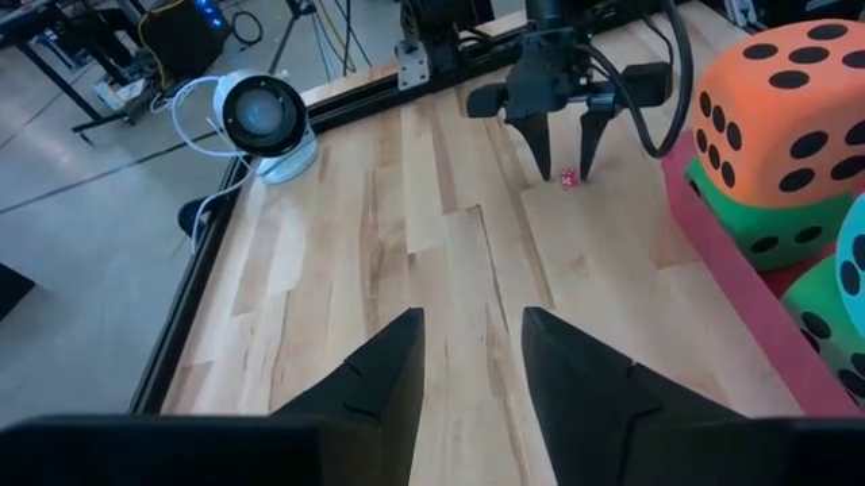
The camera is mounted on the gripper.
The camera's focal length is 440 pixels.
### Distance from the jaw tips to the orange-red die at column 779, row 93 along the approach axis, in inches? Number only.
5.0

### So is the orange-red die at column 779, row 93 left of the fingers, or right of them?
right

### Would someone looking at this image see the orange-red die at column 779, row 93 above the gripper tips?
yes

